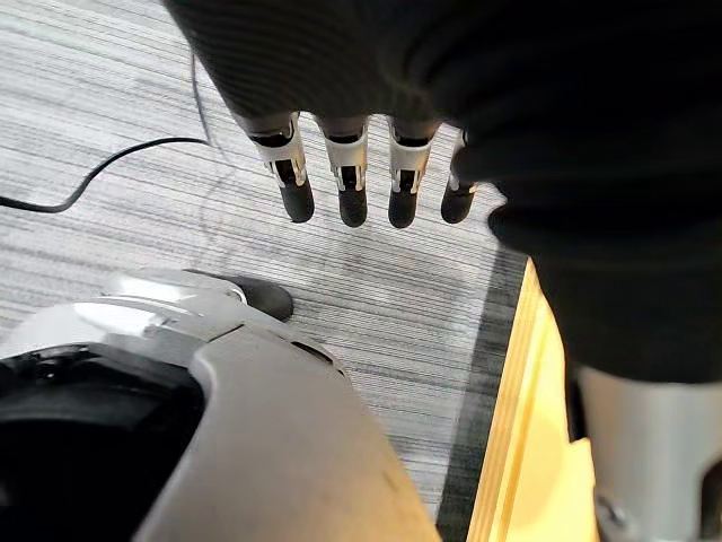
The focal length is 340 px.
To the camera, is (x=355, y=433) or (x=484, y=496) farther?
(x=484, y=496)

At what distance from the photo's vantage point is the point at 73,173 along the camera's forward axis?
0.48 metres

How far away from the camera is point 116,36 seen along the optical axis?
0.49m

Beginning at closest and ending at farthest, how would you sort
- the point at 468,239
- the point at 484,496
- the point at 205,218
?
the point at 484,496 < the point at 205,218 < the point at 468,239

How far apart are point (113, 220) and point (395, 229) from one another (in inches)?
16.49

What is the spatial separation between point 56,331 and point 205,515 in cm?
13.7

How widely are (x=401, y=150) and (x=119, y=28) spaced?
0.61m

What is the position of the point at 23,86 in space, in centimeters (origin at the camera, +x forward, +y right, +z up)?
(46.4, -48.6, 27.3)

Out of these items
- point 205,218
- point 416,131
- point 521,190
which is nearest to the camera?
point 521,190

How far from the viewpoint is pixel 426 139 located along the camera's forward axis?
12.2cm

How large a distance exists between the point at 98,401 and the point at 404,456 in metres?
0.57

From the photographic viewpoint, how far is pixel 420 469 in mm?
587

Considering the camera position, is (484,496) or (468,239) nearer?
(484,496)

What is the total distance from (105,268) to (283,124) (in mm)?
522

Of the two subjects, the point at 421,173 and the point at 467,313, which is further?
the point at 467,313

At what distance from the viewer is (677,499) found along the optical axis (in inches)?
2.37

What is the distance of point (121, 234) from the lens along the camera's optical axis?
49.2 centimetres

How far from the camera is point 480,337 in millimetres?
605

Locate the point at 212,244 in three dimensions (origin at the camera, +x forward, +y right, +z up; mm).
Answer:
(516, -241, 57)

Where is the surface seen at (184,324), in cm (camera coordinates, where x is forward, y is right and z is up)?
(15.2, -8.4, -1.9)

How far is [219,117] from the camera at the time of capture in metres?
0.52

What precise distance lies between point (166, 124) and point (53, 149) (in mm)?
153

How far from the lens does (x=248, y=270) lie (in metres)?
0.53
